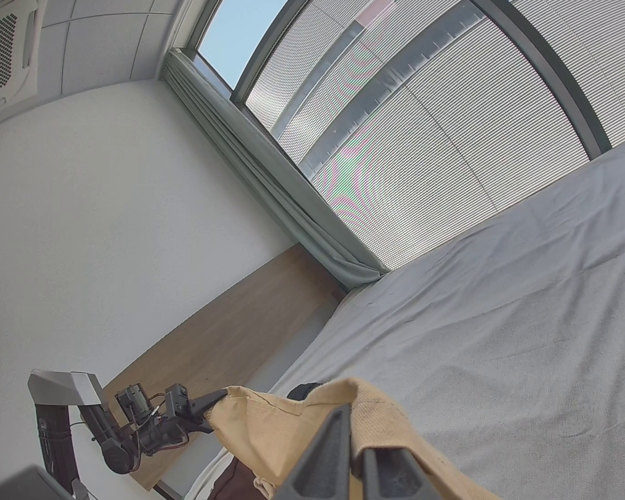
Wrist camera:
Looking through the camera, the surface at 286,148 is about 1.51 meters away.
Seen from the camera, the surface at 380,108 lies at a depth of 1.10 meters.
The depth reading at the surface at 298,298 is 1.35 meters.
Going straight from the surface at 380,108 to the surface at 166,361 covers 1.54 meters.
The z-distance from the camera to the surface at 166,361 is 0.83 meters.
